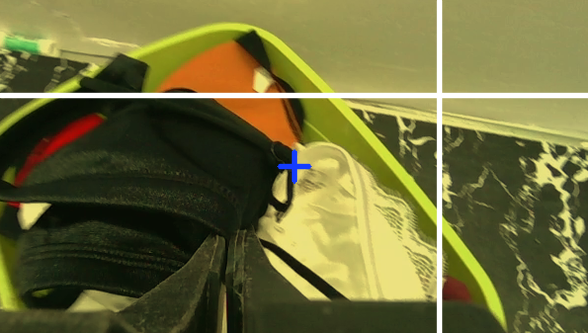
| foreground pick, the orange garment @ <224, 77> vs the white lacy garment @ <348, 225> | the white lacy garment |
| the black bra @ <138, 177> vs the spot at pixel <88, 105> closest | the black bra @ <138, 177> |
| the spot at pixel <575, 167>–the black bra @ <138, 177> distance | 0.400 m |
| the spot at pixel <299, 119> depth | 0.386 m |
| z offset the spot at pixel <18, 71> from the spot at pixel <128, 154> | 0.236 m |
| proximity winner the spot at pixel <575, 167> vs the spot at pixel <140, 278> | the spot at pixel <140, 278> |
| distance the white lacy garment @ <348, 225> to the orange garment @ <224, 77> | 0.207 m |
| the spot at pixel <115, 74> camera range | 0.296 m |
